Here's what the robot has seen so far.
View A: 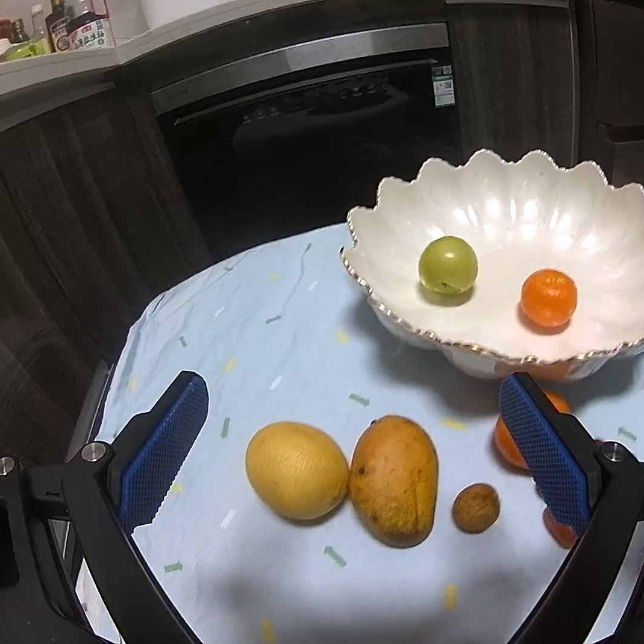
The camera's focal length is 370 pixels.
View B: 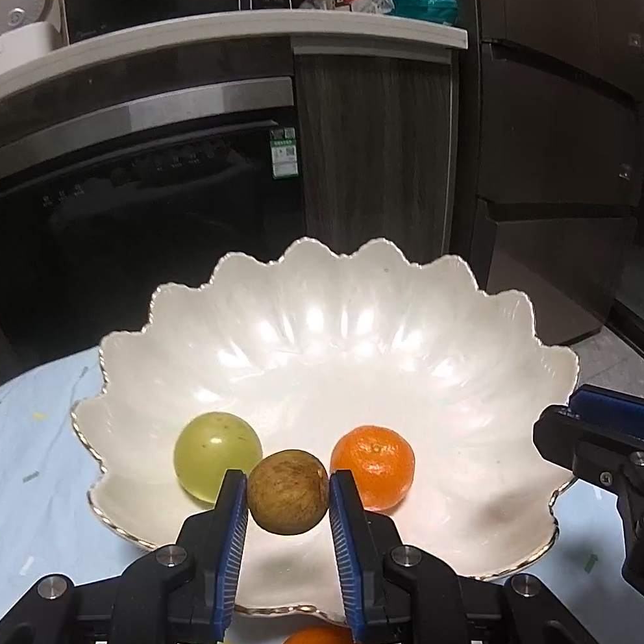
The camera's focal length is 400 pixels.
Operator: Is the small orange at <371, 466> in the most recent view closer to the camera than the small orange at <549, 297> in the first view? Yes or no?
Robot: Yes.
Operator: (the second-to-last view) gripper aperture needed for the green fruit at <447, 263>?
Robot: 0.048 meters.
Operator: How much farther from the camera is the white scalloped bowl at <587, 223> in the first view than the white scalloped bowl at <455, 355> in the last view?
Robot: 0.044 meters.
